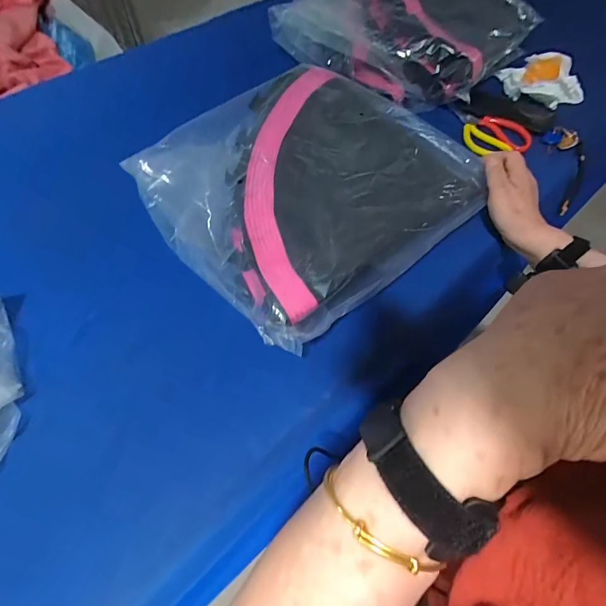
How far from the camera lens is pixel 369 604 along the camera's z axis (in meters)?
0.154

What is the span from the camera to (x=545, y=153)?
2.069ft

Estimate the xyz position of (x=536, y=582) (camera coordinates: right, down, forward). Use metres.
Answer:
(0.105, 0.126, 0.167)

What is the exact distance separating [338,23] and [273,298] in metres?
0.577

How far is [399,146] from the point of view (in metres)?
0.525

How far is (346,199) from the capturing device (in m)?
0.473

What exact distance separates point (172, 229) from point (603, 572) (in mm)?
539

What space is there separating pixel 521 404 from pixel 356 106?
0.546 metres

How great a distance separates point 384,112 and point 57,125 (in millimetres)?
813

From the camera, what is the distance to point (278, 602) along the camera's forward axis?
0.541 feet

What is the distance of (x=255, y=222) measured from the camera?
44.9cm

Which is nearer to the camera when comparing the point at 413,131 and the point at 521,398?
the point at 521,398

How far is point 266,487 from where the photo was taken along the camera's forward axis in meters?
0.427

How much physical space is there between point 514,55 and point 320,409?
2.841ft

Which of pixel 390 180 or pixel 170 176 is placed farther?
pixel 170 176

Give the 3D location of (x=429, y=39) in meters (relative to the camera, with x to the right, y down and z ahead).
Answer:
(0.224, -0.466, 0.653)

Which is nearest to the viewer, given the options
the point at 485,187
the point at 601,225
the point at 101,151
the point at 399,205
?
the point at 399,205

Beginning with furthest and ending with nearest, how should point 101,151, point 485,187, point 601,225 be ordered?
point 601,225
point 101,151
point 485,187

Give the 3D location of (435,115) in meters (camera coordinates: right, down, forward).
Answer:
(0.252, -0.356, 0.701)

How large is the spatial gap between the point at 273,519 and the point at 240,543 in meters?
0.042

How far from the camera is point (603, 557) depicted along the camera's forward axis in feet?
0.501

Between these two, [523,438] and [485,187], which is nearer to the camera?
[523,438]

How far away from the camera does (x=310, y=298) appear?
0.405 meters
